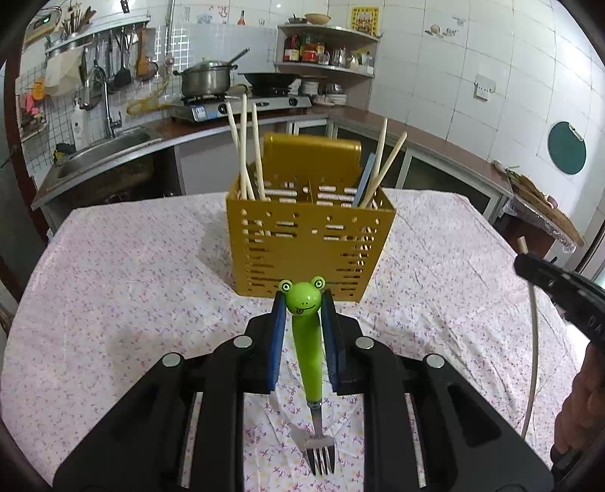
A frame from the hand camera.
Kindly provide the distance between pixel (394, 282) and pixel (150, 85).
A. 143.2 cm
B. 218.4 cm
A.
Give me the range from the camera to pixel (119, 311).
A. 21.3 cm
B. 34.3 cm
A.
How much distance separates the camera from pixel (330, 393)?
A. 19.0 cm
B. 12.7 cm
A.
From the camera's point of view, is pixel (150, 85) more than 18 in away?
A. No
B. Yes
B.
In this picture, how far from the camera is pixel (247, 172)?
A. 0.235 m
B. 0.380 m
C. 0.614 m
A.
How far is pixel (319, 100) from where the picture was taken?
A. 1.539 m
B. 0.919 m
A.
